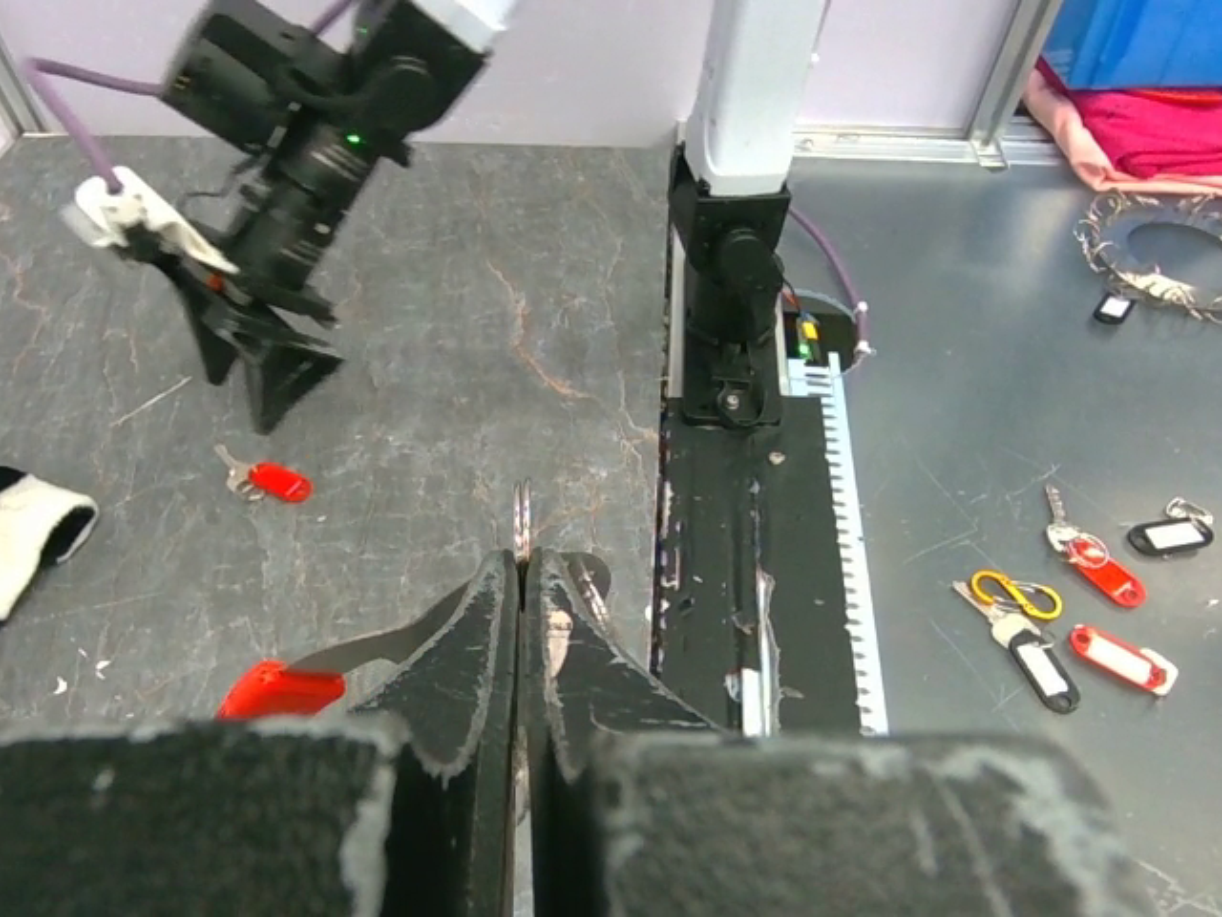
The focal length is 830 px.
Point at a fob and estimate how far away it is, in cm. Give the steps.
Pixel: (1169, 535)
Opposite edges: (1129, 544), (1210, 529)
Size in pixels = sqrt((1210 - 1129)^2 + (544 - 529)^2) = 82 px
Physical size: about 5.2 cm
Distance = focal length * physical size / size in pixels = 830 * 5.2 / 82 = 52.6 cm
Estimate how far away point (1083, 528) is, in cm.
52.6
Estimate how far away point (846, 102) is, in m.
0.799
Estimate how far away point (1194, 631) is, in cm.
47.9
